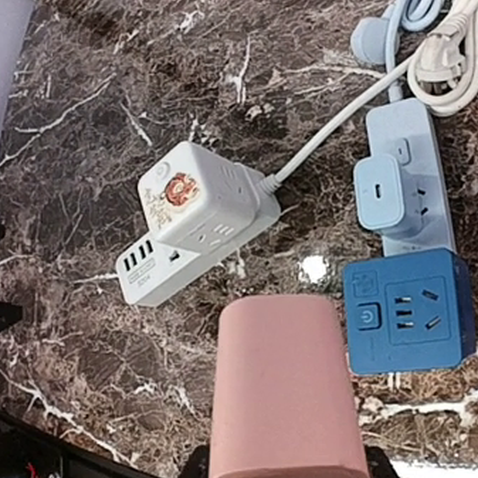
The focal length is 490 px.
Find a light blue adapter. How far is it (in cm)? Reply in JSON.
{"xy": [386, 192], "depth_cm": 26.8}
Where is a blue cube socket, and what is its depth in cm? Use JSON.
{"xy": [409, 311], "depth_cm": 23.4}
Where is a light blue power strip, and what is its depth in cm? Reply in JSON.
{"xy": [412, 139], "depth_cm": 31.0}
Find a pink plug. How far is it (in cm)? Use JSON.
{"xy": [282, 417], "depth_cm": 7.9}
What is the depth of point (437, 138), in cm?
33.0
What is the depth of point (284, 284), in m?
0.368
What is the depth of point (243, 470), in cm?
7.1
